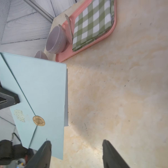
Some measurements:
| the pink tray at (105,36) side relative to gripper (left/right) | Right. |
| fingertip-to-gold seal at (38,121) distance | 9.8 centimeters. |
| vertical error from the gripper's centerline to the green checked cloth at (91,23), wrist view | Up: 13.3 centimeters. |
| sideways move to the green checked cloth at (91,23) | Right: 4.7 centimeters. |
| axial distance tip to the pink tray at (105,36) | 25.4 centimeters. |
